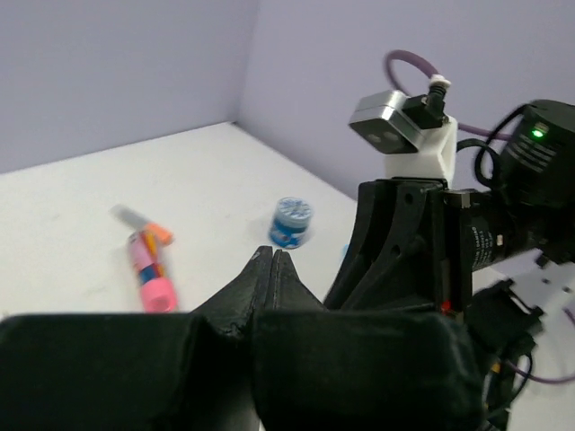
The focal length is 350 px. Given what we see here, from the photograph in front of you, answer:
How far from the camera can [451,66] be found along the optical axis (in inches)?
25.79

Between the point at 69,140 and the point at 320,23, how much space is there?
0.568 m

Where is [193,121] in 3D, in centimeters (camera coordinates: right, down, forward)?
(-23.6, -24.4, 88.6)

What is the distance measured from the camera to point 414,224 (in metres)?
0.211

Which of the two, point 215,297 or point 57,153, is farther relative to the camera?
point 57,153

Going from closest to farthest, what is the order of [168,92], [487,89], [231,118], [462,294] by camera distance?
1. [462,294]
2. [487,89]
3. [168,92]
4. [231,118]

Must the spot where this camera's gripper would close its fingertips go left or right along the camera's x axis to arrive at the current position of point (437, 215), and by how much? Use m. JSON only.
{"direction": "right", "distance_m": 0.096}

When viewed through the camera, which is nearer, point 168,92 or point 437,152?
point 437,152

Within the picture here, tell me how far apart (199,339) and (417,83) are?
767mm

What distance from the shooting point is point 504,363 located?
0.482m

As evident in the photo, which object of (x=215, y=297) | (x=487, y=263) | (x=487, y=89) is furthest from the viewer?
(x=487, y=89)

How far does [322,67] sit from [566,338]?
72.9cm

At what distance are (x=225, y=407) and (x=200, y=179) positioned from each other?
702mm

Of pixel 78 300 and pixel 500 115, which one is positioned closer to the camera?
pixel 78 300

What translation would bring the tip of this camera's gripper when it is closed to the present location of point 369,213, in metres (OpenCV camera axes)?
(0.063, -0.020, 0.094)

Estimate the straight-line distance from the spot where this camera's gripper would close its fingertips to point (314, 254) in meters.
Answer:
0.498

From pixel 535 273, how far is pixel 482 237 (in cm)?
28.4

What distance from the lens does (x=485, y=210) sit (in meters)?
0.240

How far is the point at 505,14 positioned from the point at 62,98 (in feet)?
2.503

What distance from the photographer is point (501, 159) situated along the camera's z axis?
24.3 cm

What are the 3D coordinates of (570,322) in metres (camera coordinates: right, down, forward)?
(0.551, 0.203, 0.681)

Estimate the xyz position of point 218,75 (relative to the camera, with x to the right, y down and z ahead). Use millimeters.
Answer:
(-169, -350, 862)

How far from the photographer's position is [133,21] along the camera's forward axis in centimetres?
62.1

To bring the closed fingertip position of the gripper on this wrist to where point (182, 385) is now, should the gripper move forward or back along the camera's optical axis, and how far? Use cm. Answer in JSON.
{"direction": "back", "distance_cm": 11.0}

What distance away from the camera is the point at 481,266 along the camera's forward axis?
0.245m

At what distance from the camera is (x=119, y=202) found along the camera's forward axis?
611 millimetres

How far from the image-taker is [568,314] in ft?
2.269
